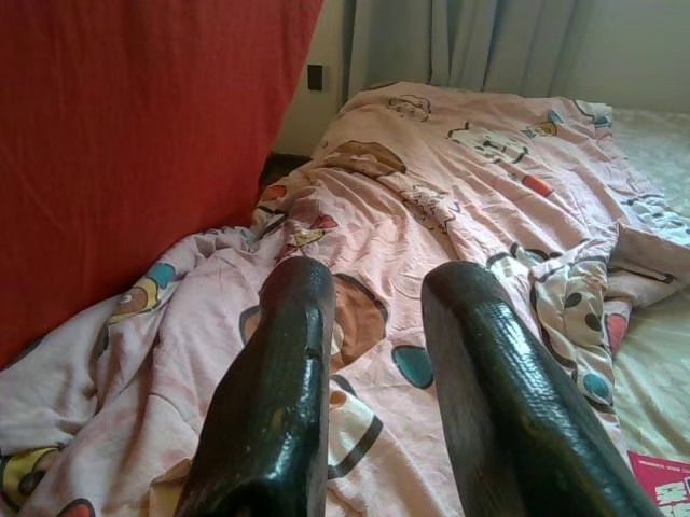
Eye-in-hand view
**Please report the distance between the lens and the spot at pixel (45, 178). (Unit: cm) Use a full sentence.**
The depth of the spot at pixel (45, 178) is 28.8 centimetres.

**camera to the spot at pixel (543, 101) distance pls
(Unit: cm) Use a full sentence.**
Looking through the camera, the spot at pixel (543, 101) is about 116.0 centimetres away.

**How far off is the spot at pixel (674, 269) from whoever took this picture? (Unit: cm) Use a full sentence.**
The distance between the lens and the spot at pixel (674, 269) is 61.9 centimetres.

**Depth to the spot at pixel (428, 207), please. (Unit: cm) Use a full sentence.**
The camera is separated from the spot at pixel (428, 207) by 71.9 centimetres.

**Q: distance between the spot at pixel (45, 178) and the spot at pixel (543, 101)? (Unit: cm) Use a full sentence.**
The spot at pixel (45, 178) and the spot at pixel (543, 101) sit about 120.1 centimetres from each other.

